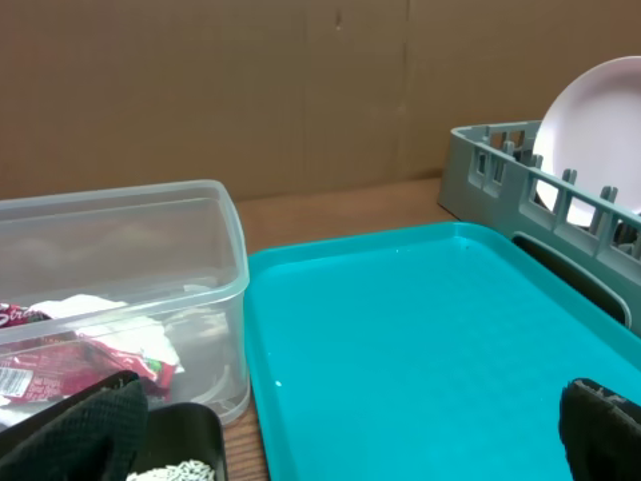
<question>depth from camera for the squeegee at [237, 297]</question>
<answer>I don't see any squeegee in this image.</answer>
<question>Could you check which is nearer to the camera, the point at [98, 197] or the point at [217, 82]?</question>
<answer>the point at [98, 197]</answer>
<question>Tell me the distance from the camera to the point at [62, 291].</question>
<answer>16.0 inches</answer>
<question>Where in the image do you see the table, and how far from the camera (in inches)?</question>
<answer>[327, 213], 22.9 inches</answer>
